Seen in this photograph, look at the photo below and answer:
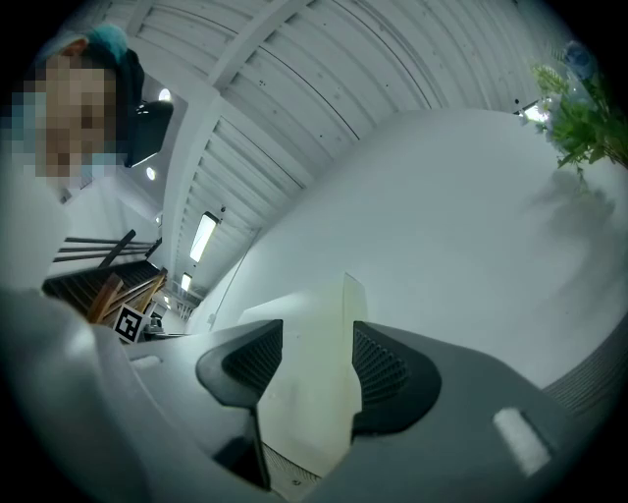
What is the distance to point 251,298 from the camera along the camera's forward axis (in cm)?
68.9

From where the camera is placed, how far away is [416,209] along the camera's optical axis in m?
0.283

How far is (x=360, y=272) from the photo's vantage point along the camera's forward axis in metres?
0.305

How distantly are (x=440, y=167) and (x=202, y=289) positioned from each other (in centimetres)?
516.5

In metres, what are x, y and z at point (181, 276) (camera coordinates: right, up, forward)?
(-3.964, -0.805, 3.407)

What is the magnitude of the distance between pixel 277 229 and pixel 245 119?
3.122 ft

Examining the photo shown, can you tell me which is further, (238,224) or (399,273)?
(238,224)

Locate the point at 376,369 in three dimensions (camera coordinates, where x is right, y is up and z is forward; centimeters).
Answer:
(3.1, -6.4, 6.2)

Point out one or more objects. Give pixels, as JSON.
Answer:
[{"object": "green plant", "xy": [585, 114]}]

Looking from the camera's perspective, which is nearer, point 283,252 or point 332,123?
point 283,252

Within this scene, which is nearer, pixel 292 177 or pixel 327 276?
pixel 327 276

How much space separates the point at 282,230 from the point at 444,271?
955mm

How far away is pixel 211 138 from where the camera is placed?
1152 millimetres

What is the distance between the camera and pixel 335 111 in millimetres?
979

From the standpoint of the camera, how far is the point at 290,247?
27.63 inches

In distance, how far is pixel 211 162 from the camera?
1348 millimetres

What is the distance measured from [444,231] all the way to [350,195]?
412 millimetres

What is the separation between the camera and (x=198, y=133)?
97.3cm
